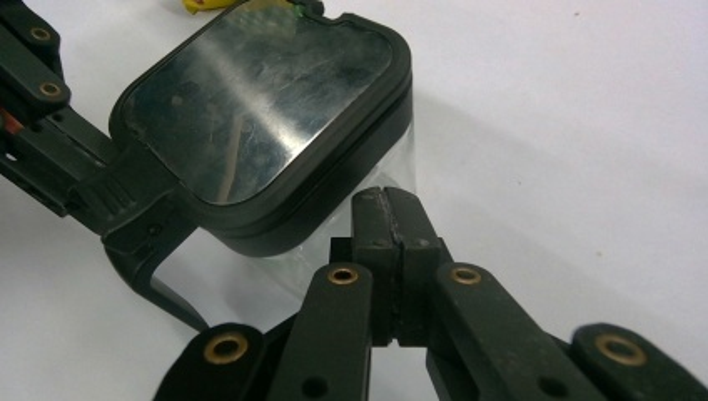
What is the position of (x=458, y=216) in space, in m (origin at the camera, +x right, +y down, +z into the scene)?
(0.048, 0.007, 0.164)

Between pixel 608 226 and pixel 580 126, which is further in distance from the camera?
pixel 580 126

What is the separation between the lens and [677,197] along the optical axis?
0.15 meters

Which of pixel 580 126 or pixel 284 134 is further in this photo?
pixel 580 126

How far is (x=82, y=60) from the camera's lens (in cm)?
28.5

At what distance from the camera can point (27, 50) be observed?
0.365 ft

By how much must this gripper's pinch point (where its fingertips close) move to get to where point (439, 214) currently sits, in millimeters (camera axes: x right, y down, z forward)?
(31, 0, 54)

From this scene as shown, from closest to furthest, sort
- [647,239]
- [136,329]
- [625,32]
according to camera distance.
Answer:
[647,239] < [136,329] < [625,32]

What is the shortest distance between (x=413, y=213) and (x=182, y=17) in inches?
11.56

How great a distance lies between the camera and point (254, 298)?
0.538 ft

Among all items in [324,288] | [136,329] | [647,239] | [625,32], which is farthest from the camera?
[625,32]

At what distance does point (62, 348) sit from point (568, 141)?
0.854 feet

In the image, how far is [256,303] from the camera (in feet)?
0.53

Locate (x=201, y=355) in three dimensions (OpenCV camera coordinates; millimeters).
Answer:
(-23, 23, 54)

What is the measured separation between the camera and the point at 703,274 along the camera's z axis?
0.13 metres

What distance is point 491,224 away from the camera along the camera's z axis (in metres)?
0.16

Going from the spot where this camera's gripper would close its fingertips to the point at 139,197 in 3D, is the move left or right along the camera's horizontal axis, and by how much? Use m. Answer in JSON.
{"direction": "left", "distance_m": 0.070}

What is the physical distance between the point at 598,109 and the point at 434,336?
0.17 metres

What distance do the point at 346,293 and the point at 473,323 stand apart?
0.072 ft

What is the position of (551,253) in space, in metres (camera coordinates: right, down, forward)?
(0.082, 0.022, 0.148)

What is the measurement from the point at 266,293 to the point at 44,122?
101mm

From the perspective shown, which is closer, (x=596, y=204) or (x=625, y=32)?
(x=596, y=204)

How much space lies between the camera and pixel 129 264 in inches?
4.35

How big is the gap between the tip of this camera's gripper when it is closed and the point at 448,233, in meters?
0.06

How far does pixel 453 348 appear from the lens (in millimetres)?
65

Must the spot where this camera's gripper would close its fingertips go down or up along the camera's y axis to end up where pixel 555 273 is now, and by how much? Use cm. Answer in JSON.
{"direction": "down", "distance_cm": 2.3}

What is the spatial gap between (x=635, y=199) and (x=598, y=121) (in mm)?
44
